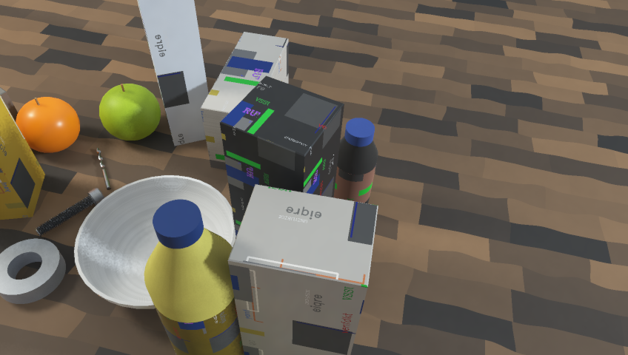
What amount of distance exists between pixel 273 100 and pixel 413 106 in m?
0.372

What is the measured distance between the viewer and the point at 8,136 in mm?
502

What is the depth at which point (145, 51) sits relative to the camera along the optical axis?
762 mm

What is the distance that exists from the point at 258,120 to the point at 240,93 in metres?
0.201

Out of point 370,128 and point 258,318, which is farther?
point 370,128

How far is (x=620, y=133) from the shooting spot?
679mm

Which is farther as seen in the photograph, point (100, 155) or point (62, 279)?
point (100, 155)

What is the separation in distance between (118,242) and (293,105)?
270mm

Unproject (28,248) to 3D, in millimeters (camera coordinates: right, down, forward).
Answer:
(-294, 73, 493)

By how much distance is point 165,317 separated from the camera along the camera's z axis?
13.64 inches

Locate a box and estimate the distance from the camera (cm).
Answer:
(301, 272), 31.0 cm

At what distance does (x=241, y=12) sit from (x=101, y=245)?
0.513 metres

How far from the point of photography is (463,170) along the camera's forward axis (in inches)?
24.34

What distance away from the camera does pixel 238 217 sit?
0.442m

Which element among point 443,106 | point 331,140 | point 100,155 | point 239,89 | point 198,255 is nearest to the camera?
point 198,255

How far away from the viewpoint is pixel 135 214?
1.746 ft

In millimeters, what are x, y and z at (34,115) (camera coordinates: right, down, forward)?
(-328, -73, 563)

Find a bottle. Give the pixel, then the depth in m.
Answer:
(356,161), 0.501 m

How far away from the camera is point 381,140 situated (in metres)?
0.649
